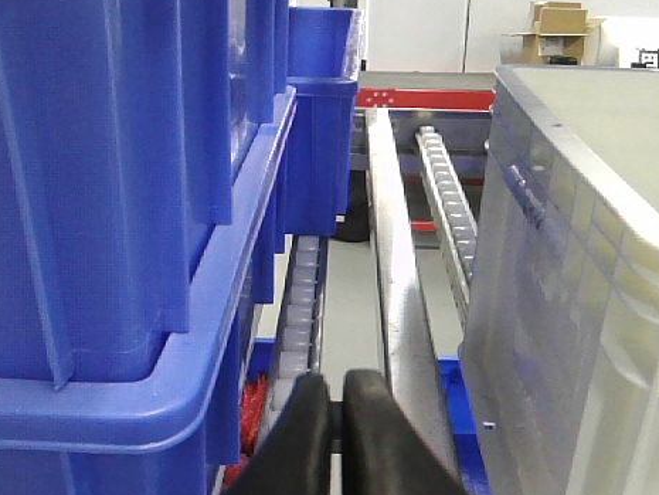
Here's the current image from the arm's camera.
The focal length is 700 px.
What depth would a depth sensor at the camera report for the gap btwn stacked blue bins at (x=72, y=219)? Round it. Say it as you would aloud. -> Twenty-one centimetres.
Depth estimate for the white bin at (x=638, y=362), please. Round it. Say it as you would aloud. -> Twenty-four centimetres.
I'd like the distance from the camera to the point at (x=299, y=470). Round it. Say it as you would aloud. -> Nine centimetres.
